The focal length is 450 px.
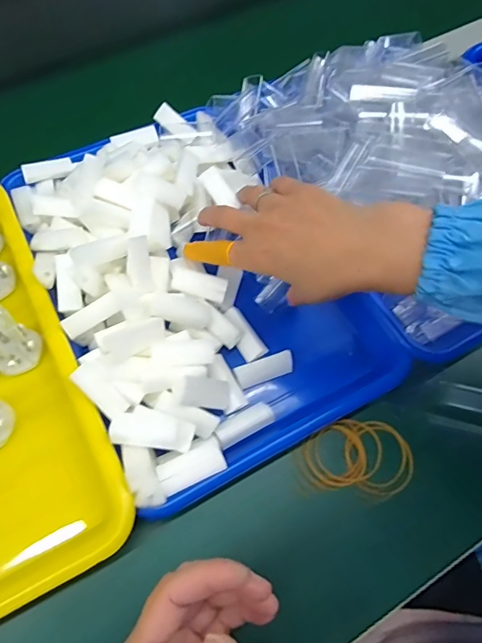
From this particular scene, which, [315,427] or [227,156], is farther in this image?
[227,156]

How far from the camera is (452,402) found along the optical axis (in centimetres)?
38.7

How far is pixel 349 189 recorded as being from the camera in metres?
0.372

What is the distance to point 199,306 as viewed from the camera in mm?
362

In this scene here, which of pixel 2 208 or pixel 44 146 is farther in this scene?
pixel 44 146

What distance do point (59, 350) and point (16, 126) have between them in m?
1.905

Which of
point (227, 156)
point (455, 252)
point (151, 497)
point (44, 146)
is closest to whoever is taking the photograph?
point (455, 252)

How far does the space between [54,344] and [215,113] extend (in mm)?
284

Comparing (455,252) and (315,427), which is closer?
(455,252)

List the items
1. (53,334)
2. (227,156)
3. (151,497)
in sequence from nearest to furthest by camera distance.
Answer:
(151,497), (53,334), (227,156)

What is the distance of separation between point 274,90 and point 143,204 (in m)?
0.198

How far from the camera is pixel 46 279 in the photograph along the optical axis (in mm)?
342

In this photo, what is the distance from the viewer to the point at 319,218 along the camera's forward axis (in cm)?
29.6

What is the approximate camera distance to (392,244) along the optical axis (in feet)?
0.881

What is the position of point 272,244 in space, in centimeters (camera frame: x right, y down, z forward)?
(2.1, -5.4, 31.6)

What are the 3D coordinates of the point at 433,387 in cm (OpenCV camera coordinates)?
(15.5, 5.2, 38.7)

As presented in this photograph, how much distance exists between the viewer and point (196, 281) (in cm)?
37.0

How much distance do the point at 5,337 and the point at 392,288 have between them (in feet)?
0.924

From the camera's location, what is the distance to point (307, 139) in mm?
422

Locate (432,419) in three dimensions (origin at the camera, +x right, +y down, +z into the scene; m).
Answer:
(0.155, 0.079, 0.391)

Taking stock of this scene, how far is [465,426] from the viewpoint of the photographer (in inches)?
15.09

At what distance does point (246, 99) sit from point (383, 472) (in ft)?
1.182

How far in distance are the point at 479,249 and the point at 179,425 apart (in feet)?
0.690
